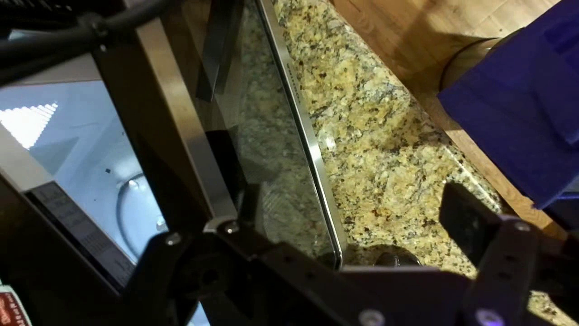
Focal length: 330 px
Q: The bottle @ (397, 259) vs the spot at (460, 14), which is nearer the lens?
A: The bottle @ (397, 259).
Q: which one is more distant the spot at (541, 237) or the spot at (244, 89)
A: The spot at (244, 89).
Q: Find the distance between the spot at (503, 24) and the camera.
A: 107.3cm.
Q: Quick one: depth of the spot at (131, 59)?
A: 16.2cm.
Q: What's the depth to the spot at (369, 308)?
A: 7.2cm.
